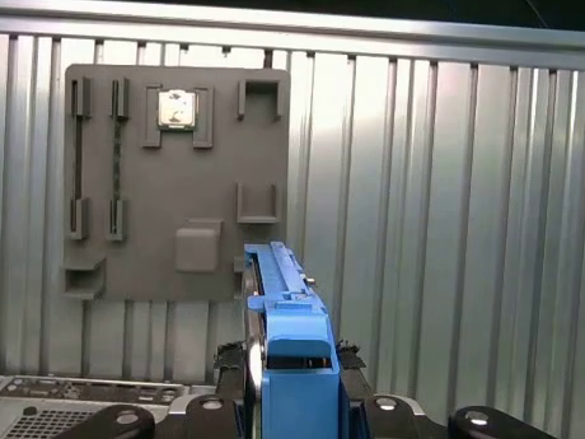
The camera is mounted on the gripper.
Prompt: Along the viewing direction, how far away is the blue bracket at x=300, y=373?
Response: About 13.2 cm.

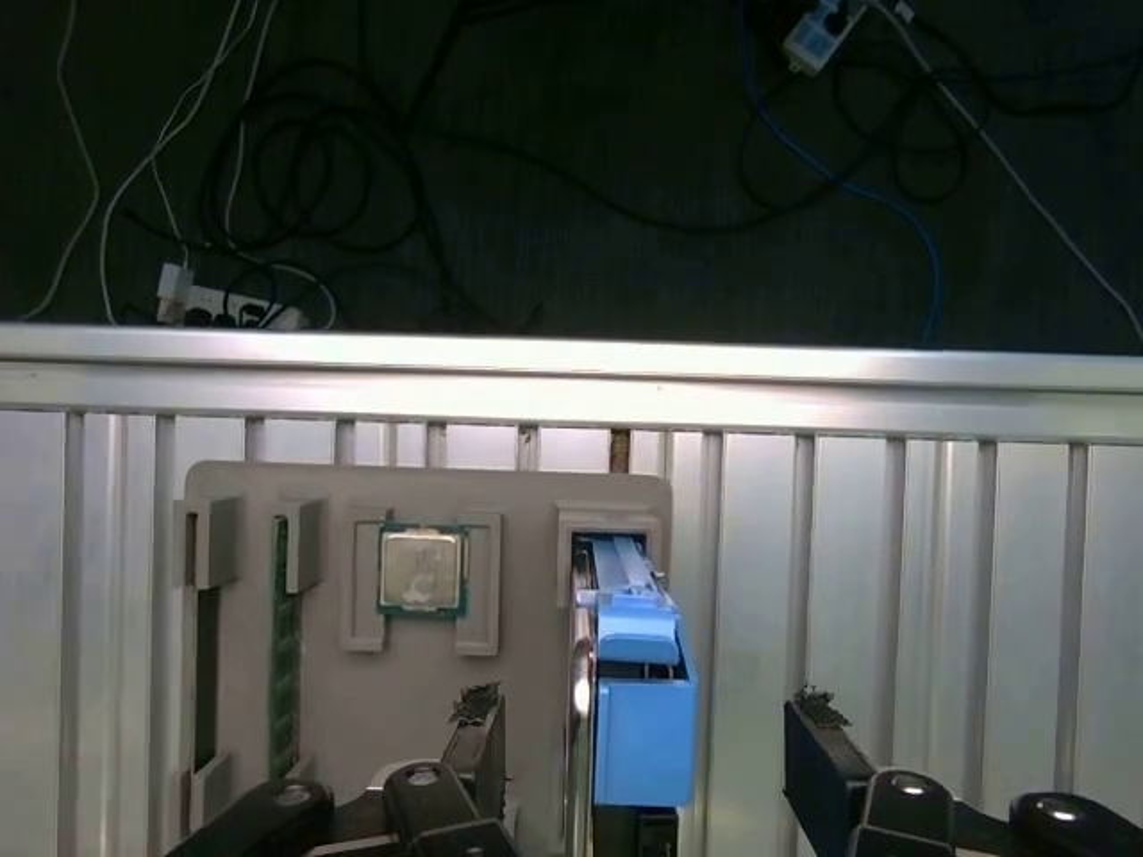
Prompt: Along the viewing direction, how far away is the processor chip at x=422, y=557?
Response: About 28.4 cm.

